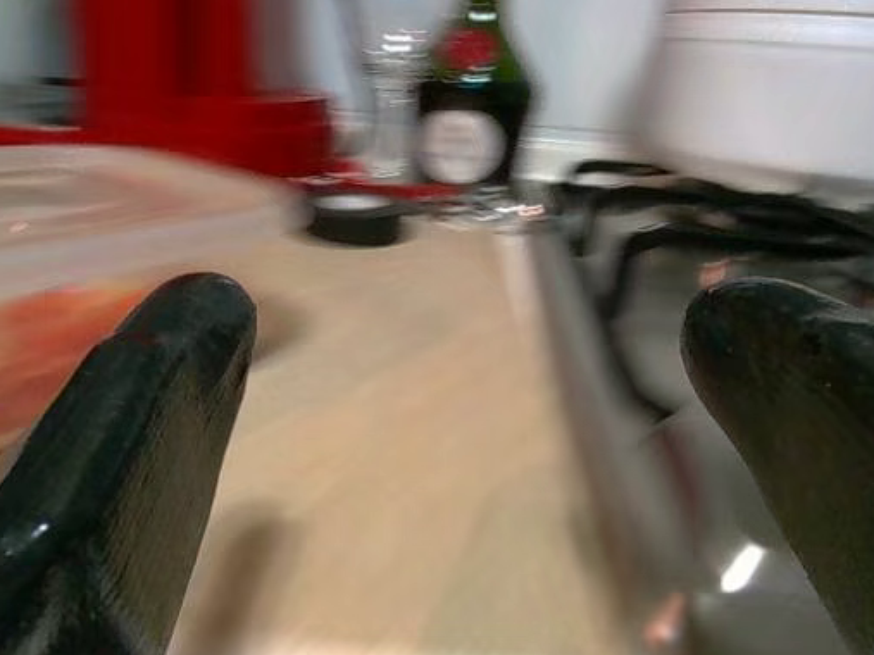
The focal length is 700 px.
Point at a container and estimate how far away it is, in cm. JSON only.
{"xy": [840, 111], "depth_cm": 37.1}
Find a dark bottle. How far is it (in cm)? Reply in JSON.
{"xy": [476, 90], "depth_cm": 50.9}
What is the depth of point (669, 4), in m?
0.43
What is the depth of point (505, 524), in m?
0.16
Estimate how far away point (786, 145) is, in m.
0.38
